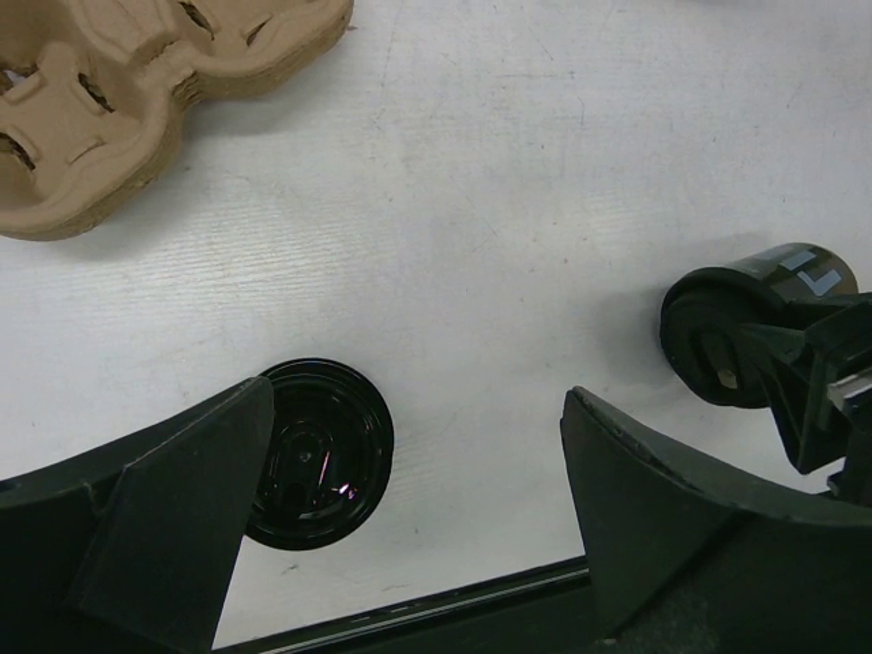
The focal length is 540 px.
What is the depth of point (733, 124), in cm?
37.9
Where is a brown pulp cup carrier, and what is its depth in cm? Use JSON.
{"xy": [101, 75], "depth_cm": 24.3}
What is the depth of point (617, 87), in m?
0.356
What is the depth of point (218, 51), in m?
0.272
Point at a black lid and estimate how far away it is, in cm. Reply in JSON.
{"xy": [324, 476], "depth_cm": 28.4}
